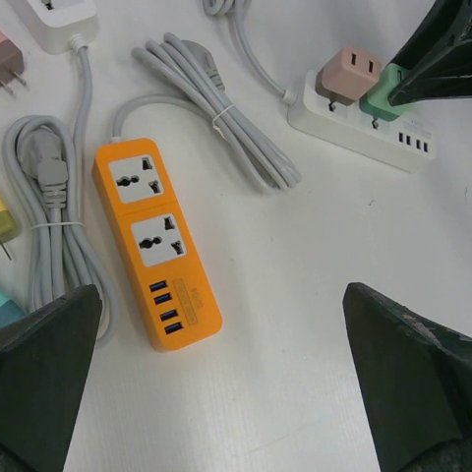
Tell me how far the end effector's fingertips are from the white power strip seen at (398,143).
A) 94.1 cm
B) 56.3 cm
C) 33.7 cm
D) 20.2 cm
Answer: C)
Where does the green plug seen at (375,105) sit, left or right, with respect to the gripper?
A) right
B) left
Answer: A)
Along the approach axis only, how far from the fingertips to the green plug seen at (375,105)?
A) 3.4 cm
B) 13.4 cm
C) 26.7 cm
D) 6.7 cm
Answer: C)
